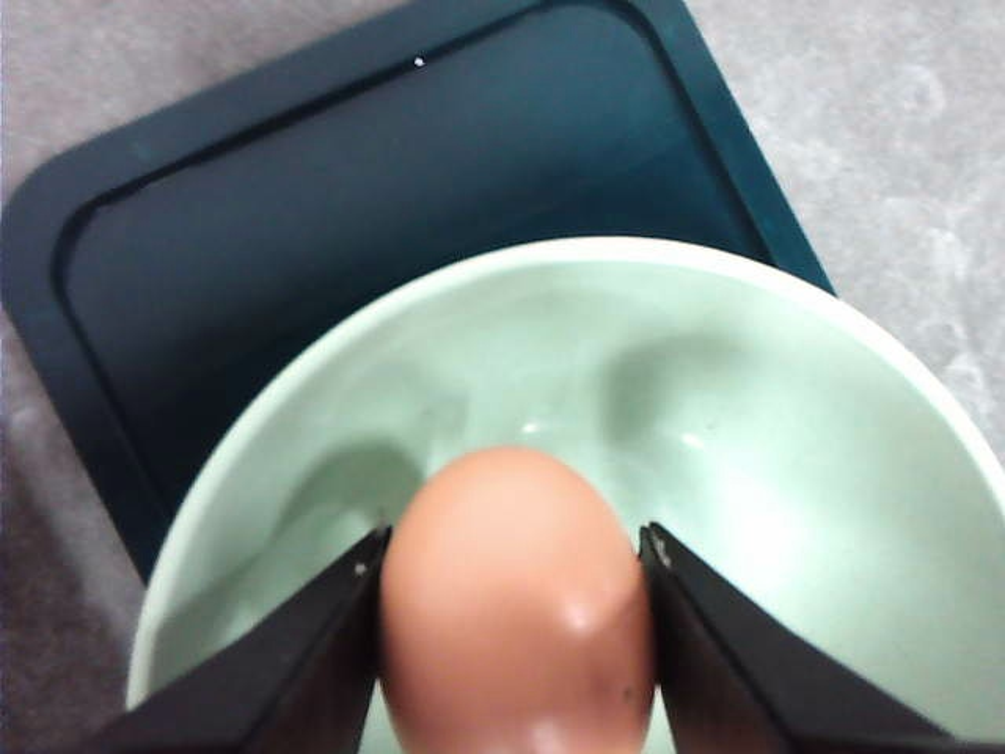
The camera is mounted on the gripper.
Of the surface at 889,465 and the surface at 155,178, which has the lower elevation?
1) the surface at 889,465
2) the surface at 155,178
2
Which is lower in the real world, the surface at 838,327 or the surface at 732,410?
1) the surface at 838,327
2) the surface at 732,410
2
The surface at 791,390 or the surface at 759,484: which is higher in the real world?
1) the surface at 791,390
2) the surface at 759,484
1
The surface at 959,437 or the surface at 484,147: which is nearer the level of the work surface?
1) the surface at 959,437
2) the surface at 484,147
2
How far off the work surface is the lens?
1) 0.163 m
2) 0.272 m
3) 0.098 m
1
